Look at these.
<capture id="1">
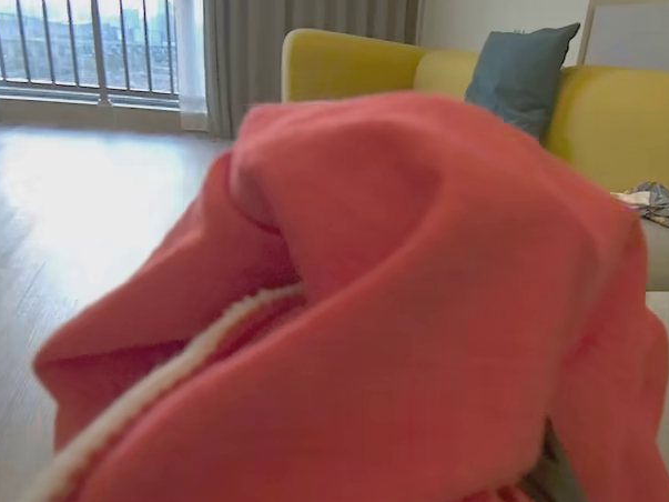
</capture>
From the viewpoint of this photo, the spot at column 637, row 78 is 1.3 metres away.
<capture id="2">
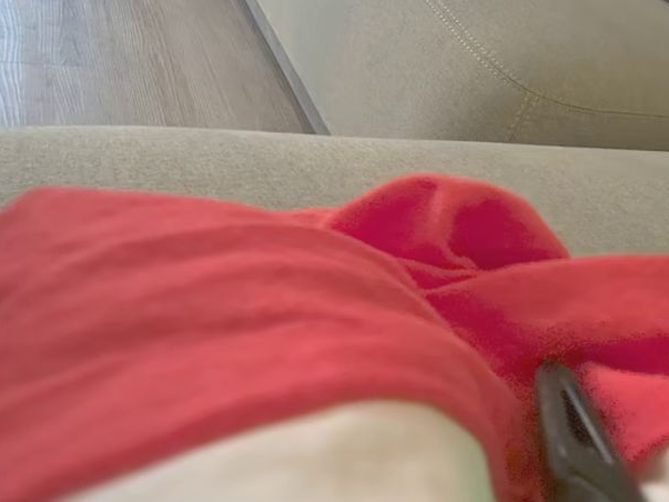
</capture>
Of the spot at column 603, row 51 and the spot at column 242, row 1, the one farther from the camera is the spot at column 242, row 1.
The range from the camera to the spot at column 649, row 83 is 0.5 metres.
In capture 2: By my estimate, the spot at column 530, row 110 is 0.5 metres from the camera.
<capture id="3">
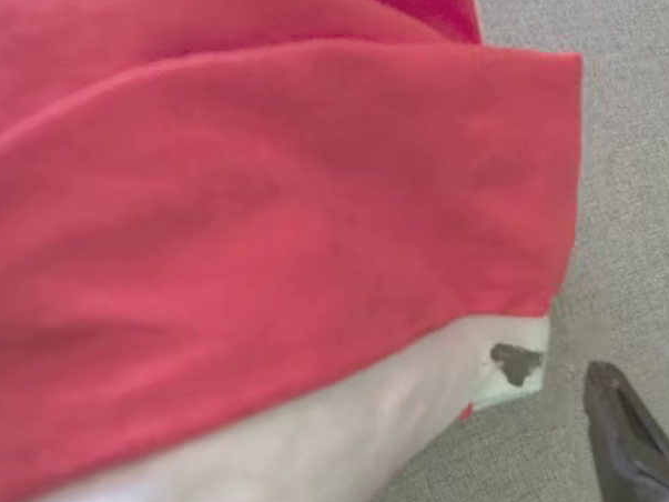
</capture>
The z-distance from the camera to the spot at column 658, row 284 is 0.2 metres.
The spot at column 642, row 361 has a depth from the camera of 0.2 metres.
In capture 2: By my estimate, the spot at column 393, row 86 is 0.6 metres from the camera.
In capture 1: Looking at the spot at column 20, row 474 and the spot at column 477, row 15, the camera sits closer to the spot at column 20, row 474.
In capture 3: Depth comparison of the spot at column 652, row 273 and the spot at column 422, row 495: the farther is the spot at column 652, row 273.
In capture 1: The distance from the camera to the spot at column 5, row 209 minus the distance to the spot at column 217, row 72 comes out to -1.5 metres.
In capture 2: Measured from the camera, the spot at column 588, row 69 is 0.5 metres away.
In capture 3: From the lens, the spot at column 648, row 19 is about 0.3 metres away.
